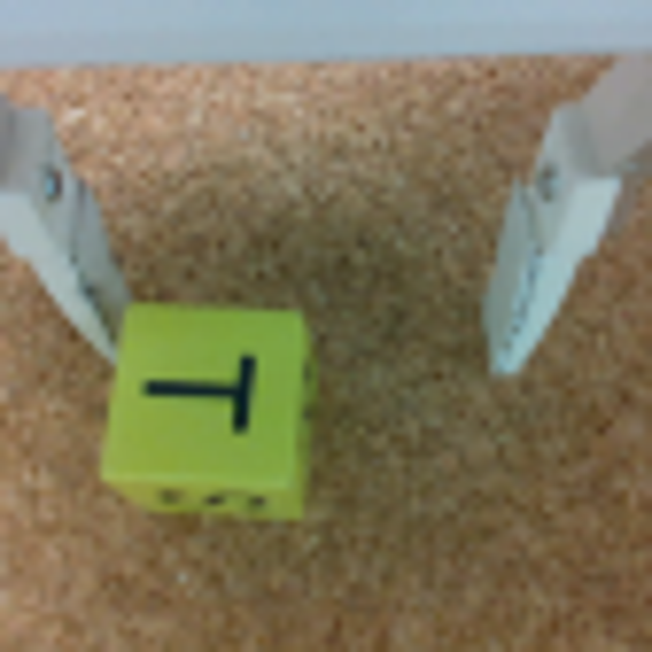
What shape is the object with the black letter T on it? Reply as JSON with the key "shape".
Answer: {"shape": "cube"}
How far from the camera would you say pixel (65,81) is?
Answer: roughly 21.5 cm
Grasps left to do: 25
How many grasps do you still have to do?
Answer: 25 grasps
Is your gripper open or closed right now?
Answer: It is open.
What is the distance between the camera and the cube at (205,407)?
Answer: roughly 14.8 cm
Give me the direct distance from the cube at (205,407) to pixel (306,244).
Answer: roughly 6.2 cm
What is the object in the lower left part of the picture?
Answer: It is a yellow-green block with a black letter T on top.
